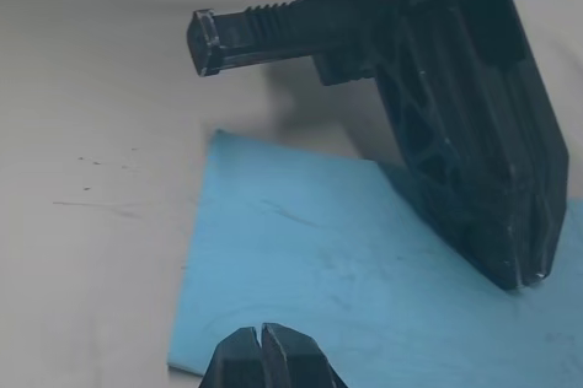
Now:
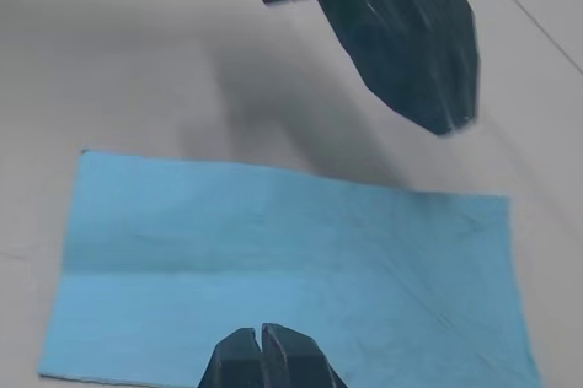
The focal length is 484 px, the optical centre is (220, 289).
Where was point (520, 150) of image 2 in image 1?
out of view
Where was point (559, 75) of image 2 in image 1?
out of view
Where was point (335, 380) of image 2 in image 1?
on the gripper
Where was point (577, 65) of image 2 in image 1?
out of view
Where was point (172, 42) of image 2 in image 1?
out of view
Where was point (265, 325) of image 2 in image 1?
on the gripper
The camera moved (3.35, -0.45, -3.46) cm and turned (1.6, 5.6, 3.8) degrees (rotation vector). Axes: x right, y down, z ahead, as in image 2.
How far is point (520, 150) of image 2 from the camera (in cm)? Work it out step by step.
In image 1: out of view, so can't triangulate
Estimated depth ≈ 21.0 cm
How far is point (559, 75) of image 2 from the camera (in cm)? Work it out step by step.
In image 1: out of view, so can't triangulate
Estimated depth ≈ 25.3 cm
